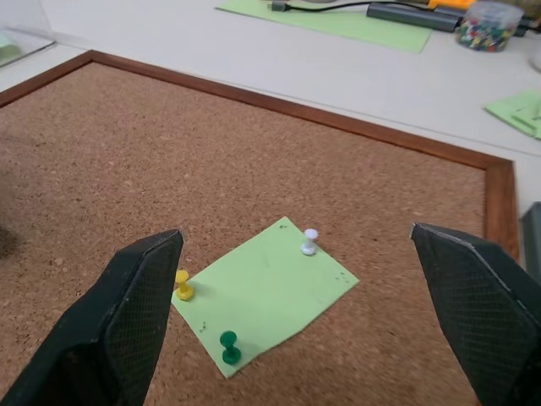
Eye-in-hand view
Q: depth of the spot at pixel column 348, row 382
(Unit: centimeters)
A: Around 13.3 centimeters
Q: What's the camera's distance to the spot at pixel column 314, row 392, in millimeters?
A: Around 130 millimeters
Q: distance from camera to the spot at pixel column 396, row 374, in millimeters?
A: Around 135 millimeters
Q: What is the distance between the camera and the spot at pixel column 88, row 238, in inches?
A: Around 7.0 inches
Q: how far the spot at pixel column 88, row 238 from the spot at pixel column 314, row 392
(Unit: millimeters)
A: Around 136 millimeters
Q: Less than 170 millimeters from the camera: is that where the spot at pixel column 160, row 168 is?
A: No
